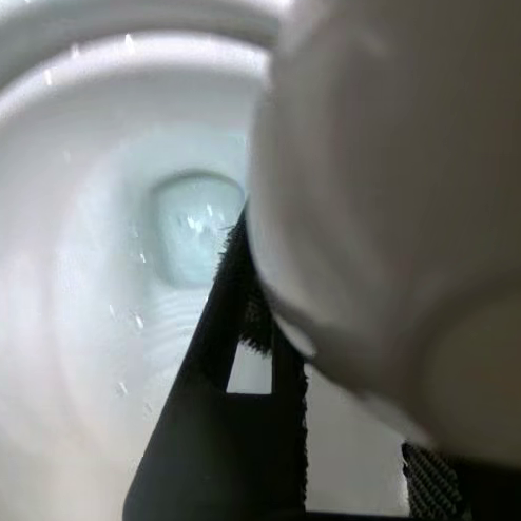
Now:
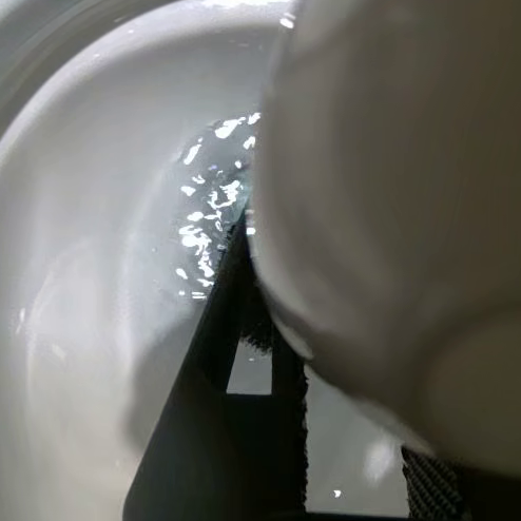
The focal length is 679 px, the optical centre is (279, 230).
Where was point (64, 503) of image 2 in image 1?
[17, 476]
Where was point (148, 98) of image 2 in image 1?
[57, 134]
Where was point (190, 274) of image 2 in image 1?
[114, 281]
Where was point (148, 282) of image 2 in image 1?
[80, 290]
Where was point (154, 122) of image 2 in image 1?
[68, 153]
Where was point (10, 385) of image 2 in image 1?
out of view
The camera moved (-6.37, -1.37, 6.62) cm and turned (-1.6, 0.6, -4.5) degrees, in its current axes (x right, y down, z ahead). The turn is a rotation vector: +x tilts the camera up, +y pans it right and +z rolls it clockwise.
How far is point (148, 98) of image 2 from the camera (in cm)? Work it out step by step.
In image 1: (57, 134)
Lens distortion: small
Without the rotation = (57, 134) rotated by (1.6, -0.6, 4.5) degrees = (57, 97)
Disparity in x = 57 − 148 = -91 px
Pixels from centre = 57 − 279 = -222 px
Depth = (focal length × move right − pixels from centre × move ahead) ÷ disparity = (679 × (-6.37) − (-222) × 6.62) ÷ (-91) = (-4325.23 − (-1469.64)) ÷ (-91) = -2855.59 ÷ (-91) = 31.4 cm
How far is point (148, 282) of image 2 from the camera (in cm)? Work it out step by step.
In image 1: (80, 290)
Lens distortion: small
Without the rotation = (80, 290) rotated by (1.6, -0.6, 4.5) degrees = (69, 255)
Disparity in x = 69 − 148 = -79 px
Pixels from centre = 69 − 279 = -210 px
Depth = (focal length × move right − pixels from centre × move ahead) ÷ disparity = (679 × (-6.37) − (-210) × 6.62) ÷ (-79) = (-4325.23 − (-1390.2)) ÷ (-79) = -2935.03 ÷ (-79) = 37.2 cm
